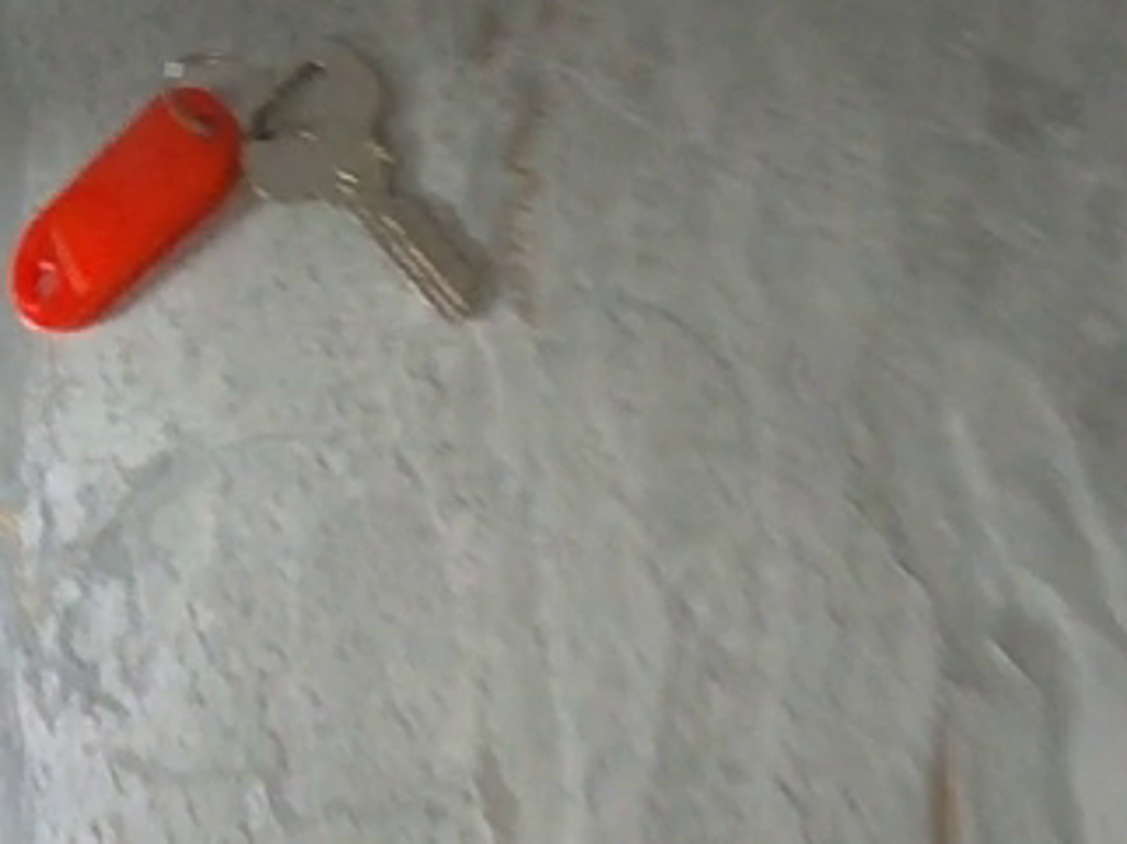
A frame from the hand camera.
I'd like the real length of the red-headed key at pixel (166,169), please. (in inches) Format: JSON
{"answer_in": 2}
